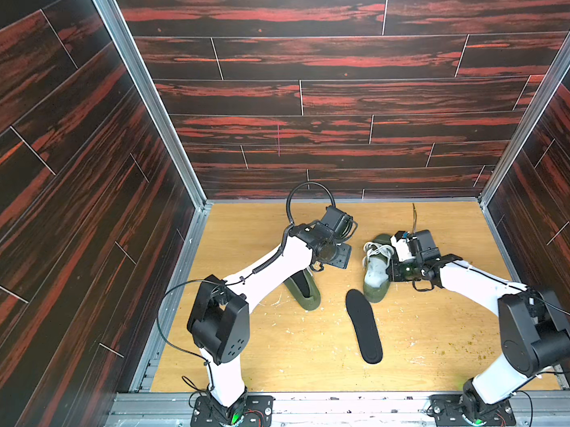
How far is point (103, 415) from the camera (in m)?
0.732
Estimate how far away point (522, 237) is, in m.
1.020
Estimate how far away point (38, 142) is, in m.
0.569
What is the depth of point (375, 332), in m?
0.879
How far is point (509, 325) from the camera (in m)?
0.479
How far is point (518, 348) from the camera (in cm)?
47.6
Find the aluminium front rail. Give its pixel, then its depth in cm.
(139, 417), 74.1 cm
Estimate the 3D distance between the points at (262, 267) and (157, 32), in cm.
71.6
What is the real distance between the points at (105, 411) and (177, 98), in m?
0.880
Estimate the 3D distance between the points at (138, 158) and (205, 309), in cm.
62.3
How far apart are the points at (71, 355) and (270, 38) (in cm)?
88.6
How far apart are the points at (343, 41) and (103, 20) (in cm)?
59.9
